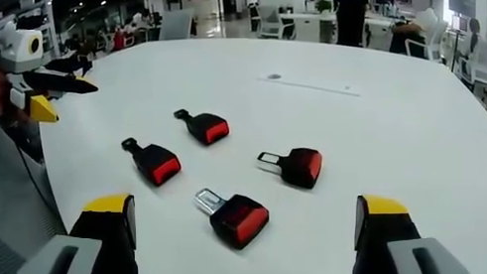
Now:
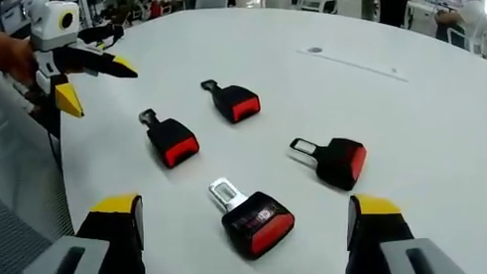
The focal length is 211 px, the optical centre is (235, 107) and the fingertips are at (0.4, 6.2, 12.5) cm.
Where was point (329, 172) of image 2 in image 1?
[293, 175]
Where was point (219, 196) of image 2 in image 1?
[204, 203]
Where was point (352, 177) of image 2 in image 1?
[312, 177]
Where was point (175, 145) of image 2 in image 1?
[160, 165]
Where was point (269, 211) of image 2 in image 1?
[248, 207]
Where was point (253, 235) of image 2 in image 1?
[238, 226]
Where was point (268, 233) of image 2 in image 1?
[250, 224]
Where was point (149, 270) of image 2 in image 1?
[142, 271]
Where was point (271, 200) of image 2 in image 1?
[248, 199]
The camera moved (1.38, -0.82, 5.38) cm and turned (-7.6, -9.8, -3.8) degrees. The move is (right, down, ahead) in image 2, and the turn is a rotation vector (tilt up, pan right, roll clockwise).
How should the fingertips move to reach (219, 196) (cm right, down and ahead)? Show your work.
Match in image 1: (204, 203)
Lens distortion: too large to triangulate
Depth by eye ≈ 21.3 cm
Right of the camera ≈ -1.8 cm
Down from the camera ≈ 9.5 cm
From the fingertips = (right, down, depth) - fingertips = (-1.8, 9.5, 21.3) - (0.4, 6.2, 12.5) = (-2.2, 3.3, 8.8) cm
Between the fingers? no
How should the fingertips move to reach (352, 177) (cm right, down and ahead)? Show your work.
Match in image 1: (312, 177)
Lens distortion: too large to triangulate
Depth by eye ≈ 18.4 cm
Right of the camera ≈ 12.0 cm
Down from the camera ≈ 7.1 cm
From the fingertips = (right, down, depth) - fingertips = (12.0, 7.1, 18.4) - (0.4, 6.2, 12.5) = (11.6, 0.9, 5.9) cm
Between the fingers? no
